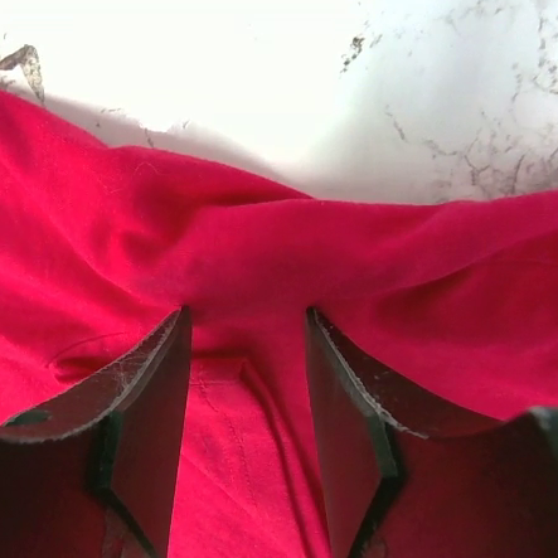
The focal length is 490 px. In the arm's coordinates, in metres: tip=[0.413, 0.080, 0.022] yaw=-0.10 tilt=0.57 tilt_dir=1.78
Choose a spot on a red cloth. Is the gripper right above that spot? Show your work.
Red cloth: pixel (23, 248)
Going straight down, the gripper lands at: (247, 321)
Error right in the picture ≈ -0.072 m
Error up in the picture ≈ 0.020 m
Picture right, in the arm's axes = (cos(yaw), sin(yaw)) = (cos(-0.10), sin(-0.10)) = (0.995, -0.100)
Picture up, in the arm's axes = (-sin(yaw), cos(yaw)) = (0.100, 0.995)
Move = error right × picture right + error up × picture up = -0.072 × (0.995, -0.100) + 0.020 × (0.100, 0.995) = (-0.070, 0.027) m
New position = tip + move = (0.413, 0.080) + (-0.070, 0.027) = (0.343, 0.107) m
Length of the move = √((-0.070)² + 0.027²) = 0.075 m
Lined up (within 0.02 m)? 0.075 ≥ 0.02, so no
